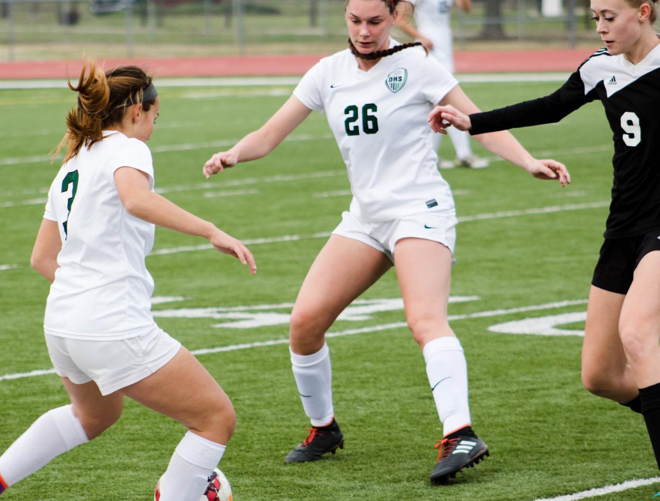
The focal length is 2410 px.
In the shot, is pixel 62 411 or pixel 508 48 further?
pixel 508 48

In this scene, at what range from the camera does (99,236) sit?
8045mm

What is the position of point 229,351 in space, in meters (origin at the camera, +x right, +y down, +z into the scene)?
(-0.61, 0.62, 14.64)

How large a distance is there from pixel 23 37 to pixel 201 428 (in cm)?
6817

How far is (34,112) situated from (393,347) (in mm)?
31802

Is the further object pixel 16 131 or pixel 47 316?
pixel 16 131

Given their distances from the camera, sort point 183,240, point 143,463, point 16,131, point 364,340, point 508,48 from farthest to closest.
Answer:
point 508,48, point 16,131, point 183,240, point 364,340, point 143,463

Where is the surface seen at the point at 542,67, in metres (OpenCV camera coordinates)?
(5.43, -4.68, 61.43)

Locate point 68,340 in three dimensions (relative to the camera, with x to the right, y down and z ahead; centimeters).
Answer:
(-86, 30, 793)

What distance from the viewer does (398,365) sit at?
1394 centimetres

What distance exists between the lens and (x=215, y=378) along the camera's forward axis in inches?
531

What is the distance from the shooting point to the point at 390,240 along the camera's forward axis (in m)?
10.6

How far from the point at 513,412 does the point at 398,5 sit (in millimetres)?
2300

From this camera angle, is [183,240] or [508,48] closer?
[183,240]

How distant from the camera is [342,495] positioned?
32.1 ft

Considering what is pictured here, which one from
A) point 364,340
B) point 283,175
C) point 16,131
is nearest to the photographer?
point 364,340

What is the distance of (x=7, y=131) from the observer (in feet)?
130

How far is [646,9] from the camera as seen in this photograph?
9178mm

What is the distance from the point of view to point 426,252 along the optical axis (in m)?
10.4

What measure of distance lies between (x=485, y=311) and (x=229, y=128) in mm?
22707

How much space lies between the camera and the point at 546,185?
27.1m

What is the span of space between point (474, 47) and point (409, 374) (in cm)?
5860

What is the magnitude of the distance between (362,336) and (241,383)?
7.37ft
